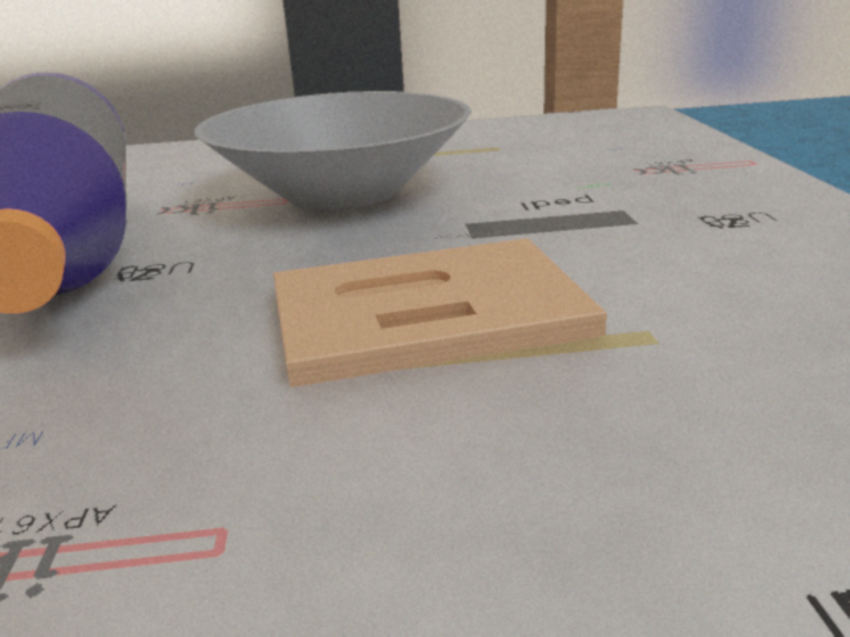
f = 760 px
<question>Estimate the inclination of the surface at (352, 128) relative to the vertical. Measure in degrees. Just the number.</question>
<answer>46</answer>
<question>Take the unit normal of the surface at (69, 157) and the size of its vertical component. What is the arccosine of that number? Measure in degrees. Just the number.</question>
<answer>50</answer>
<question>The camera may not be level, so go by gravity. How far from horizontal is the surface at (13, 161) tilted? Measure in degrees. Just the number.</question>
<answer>29</answer>
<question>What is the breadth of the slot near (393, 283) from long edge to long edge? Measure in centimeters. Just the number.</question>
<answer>1.4</answer>
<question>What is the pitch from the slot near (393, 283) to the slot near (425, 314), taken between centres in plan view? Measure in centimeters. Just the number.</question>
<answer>2.9</answer>
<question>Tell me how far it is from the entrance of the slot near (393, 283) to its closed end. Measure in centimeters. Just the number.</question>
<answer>0.4</answer>
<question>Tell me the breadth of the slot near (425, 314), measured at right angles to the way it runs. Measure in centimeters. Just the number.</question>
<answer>1.1</answer>
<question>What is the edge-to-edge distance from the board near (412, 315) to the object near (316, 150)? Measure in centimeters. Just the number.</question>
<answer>6.0</answer>
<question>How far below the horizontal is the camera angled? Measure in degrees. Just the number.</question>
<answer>26</answer>
